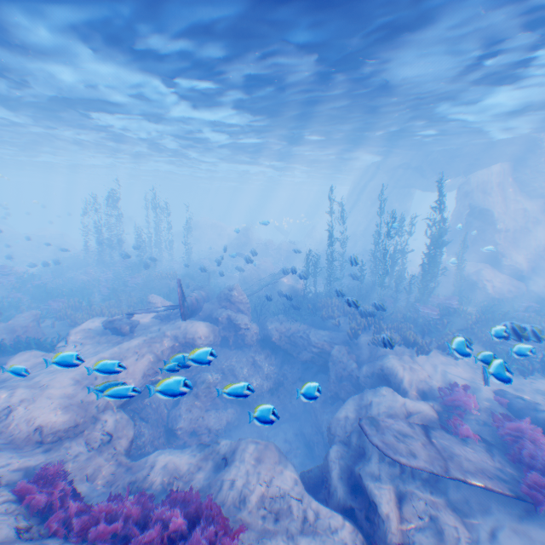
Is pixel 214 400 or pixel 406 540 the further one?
pixel 214 400

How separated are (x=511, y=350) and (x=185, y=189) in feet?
264

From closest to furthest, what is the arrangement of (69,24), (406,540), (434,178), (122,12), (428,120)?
1. (406,540)
2. (122,12)
3. (69,24)
4. (428,120)
5. (434,178)

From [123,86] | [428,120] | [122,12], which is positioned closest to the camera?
[122,12]

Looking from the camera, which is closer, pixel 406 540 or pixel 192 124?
pixel 406 540

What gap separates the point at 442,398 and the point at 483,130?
19.7 meters

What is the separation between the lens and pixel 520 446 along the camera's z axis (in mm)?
7453

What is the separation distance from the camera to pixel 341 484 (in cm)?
759

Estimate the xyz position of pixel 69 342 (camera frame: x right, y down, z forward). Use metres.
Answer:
(-9.14, 3.16, 12.26)

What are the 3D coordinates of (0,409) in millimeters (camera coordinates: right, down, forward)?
(-7976, 4007, 7988)

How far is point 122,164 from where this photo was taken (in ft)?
127

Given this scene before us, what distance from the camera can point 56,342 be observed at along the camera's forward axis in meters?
13.2

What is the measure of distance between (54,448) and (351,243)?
124ft

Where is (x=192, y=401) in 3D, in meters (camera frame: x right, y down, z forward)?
(-3.81, 6.10, 12.89)

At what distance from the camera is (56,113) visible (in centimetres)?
1861

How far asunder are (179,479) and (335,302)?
40.1 ft

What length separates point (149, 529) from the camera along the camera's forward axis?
512 cm

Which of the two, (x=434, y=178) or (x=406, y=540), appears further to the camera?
(x=434, y=178)

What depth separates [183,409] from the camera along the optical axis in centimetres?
1247

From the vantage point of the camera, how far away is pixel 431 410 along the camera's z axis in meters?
9.15

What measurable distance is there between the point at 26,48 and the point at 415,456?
19588mm

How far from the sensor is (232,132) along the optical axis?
2169cm

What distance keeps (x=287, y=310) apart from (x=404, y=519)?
1198 cm
